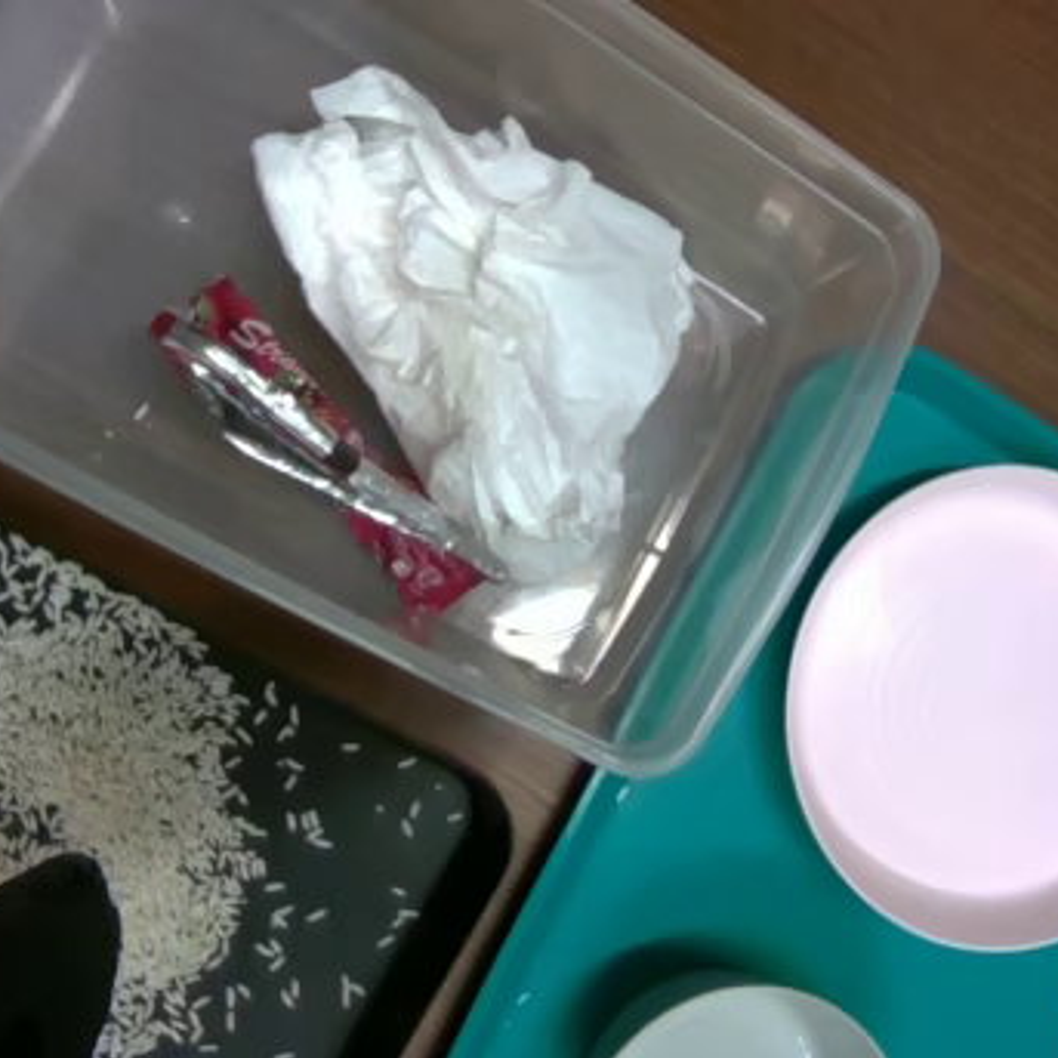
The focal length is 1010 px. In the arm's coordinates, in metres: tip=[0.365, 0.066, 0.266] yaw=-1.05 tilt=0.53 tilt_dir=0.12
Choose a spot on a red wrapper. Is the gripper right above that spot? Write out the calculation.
Red wrapper: at (433, 575)
Where the gripper would land: (449, 701)
Error right in the picture: about 0.001 m
Error up in the picture: about 0.034 m
Picture right, in the arm's axes = (cos(yaw), sin(yaw)) = (cos(-1.05), sin(-1.05)) = (0.498, -0.867)
Picture up, in the arm's axes = (-sin(yaw), cos(yaw)) = (0.867, 0.498)
Move = error right * picture right + error up * picture up = 0.001 * (0.498, -0.867) + 0.034 * (0.867, 0.498) = (0.030, 0.016) m
New position = tip + move = (0.365, 0.066) + (0.030, 0.016) = (0.395, 0.082) m
Distance to move = sqrt(0.030^2 + 0.016^2) = 0.034 m
Lined up (within 0.02 m)? 0.034 >= 0.02, so no
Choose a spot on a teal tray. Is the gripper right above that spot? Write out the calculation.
Teal tray: at (689, 883)
Where the gripper would land: (449, 701)
Error right in the picture: about 0.099 m
Error up in the picture: about -0.081 m
Picture right, in the arm's axes = (cos(yaw), sin(yaw)) = (cos(-1.05), sin(-1.05)) = (0.498, -0.867)
Picture up, in the arm's axes = (-sin(yaw), cos(yaw)) = (0.867, 0.498)
Move = error right * picture right + error up * picture up = 0.099 * (0.498, -0.867) + (-0.081) * (0.867, 0.498) = (-0.021, -0.126) m
New position = tip + move = (0.365, 0.066) + (-0.021, -0.126) = (0.344, -0.060) m
Distance to move = sqrt((-0.021)^2 + (-0.126)^2) = 0.128 m
Lined up (within 0.02 m)? 0.128 >= 0.02, so no
